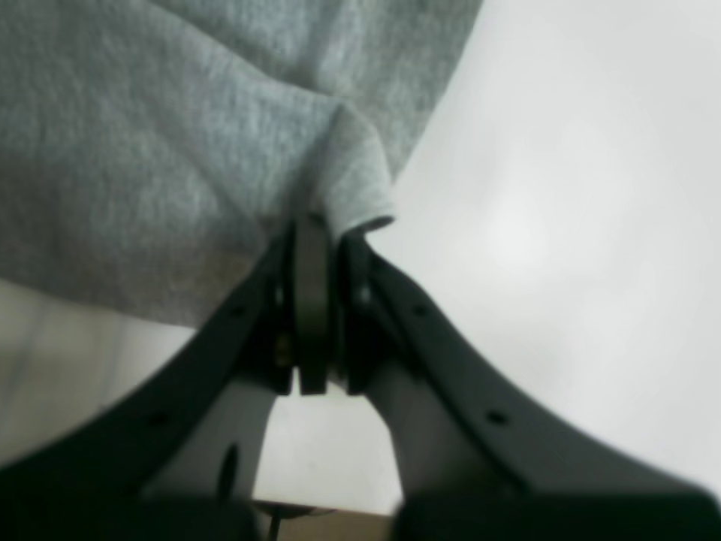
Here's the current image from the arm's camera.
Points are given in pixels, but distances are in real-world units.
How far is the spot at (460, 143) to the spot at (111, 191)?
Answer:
Measured in 3D, the distance from the spot at (460, 143) to the spot at (111, 191) is 129 mm.
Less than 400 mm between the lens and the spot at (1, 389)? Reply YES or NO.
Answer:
YES.
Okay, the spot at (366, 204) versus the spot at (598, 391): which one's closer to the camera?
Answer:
Out of the spot at (366, 204) and the spot at (598, 391), closest to the camera is the spot at (366, 204).
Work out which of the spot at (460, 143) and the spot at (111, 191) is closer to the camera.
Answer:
The spot at (460, 143) and the spot at (111, 191) differ in depth, and the closer of them is the spot at (111, 191).
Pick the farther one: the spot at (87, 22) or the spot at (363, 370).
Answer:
Of the spot at (87, 22) and the spot at (363, 370), the one farther from the camera is the spot at (87, 22).
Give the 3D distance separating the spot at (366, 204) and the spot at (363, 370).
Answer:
The Euclidean distance from the spot at (366, 204) to the spot at (363, 370) measures 44 mm.
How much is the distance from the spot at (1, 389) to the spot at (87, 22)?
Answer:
The distance separating the spot at (1, 389) and the spot at (87, 22) is roughly 153 mm.
